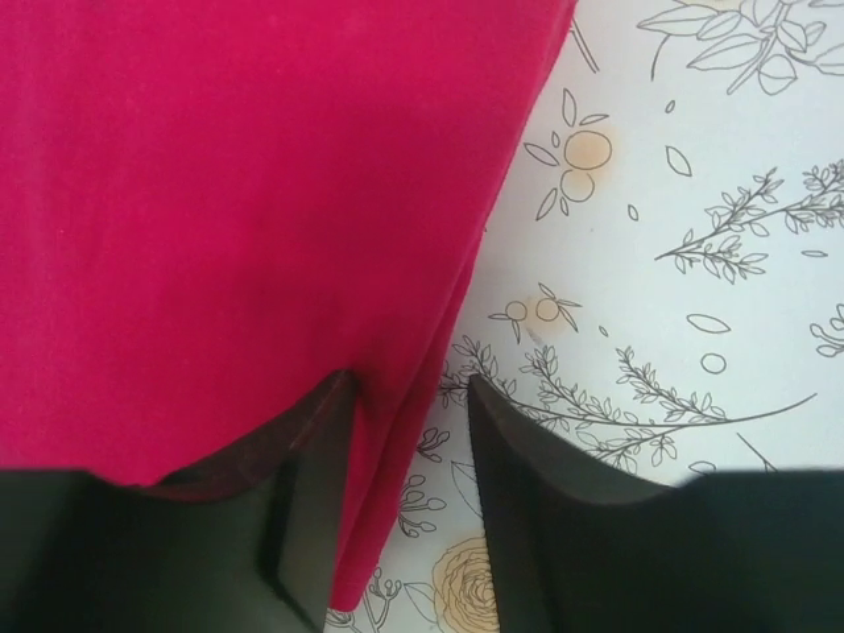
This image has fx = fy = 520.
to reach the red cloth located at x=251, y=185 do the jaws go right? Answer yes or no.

no

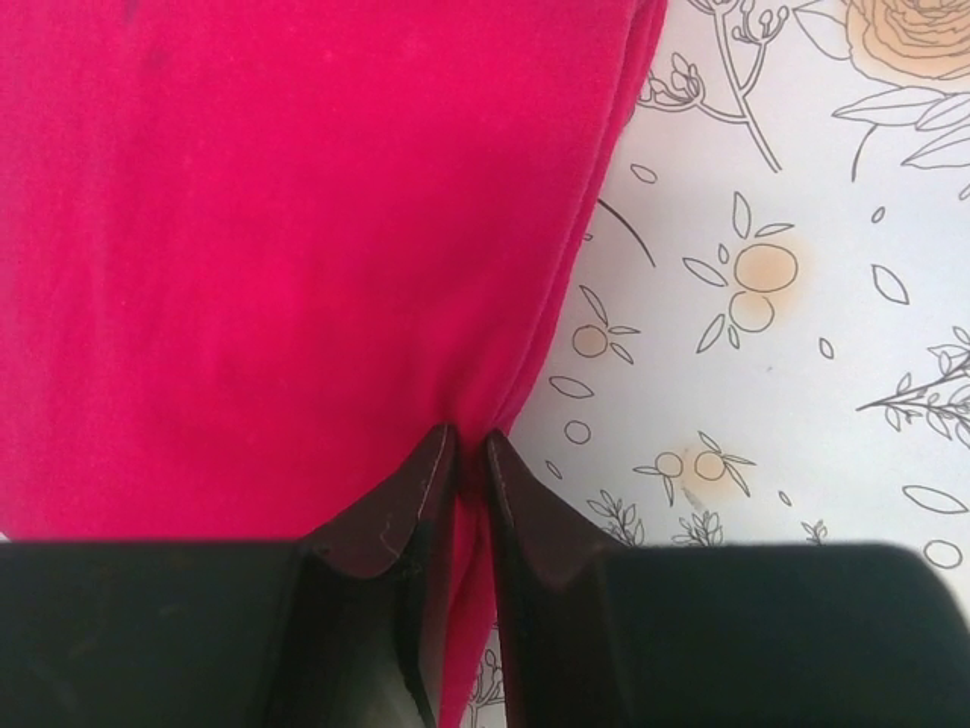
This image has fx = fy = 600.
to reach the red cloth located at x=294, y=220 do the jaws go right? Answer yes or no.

no

